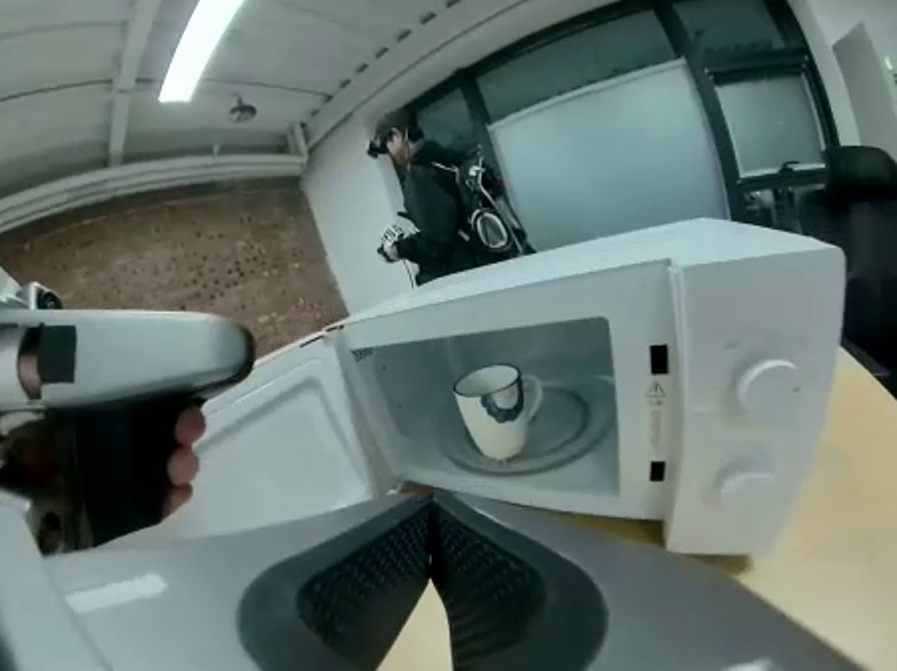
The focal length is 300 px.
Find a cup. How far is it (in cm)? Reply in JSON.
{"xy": [498, 400], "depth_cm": 30.8}
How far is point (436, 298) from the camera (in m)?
0.286
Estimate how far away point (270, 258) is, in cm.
287.1
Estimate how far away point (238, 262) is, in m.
2.603
